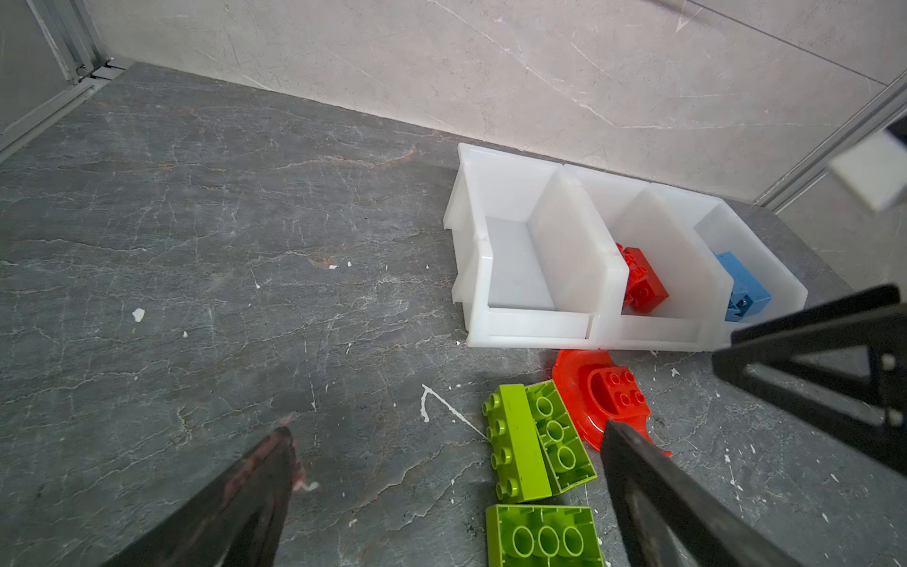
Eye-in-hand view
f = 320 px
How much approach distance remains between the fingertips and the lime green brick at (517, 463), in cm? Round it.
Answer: For the fingertips to be even with the lime green brick at (517, 463), the arm must advance 6 cm.
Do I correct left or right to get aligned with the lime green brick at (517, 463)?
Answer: From the hand's current position, the lime green brick at (517, 463) is to the right.
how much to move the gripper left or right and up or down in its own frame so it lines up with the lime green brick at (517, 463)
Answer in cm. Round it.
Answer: Aligning the claw with the lime green brick at (517, 463) in gripper coordinates takes 4 cm to the right and 10 cm down.
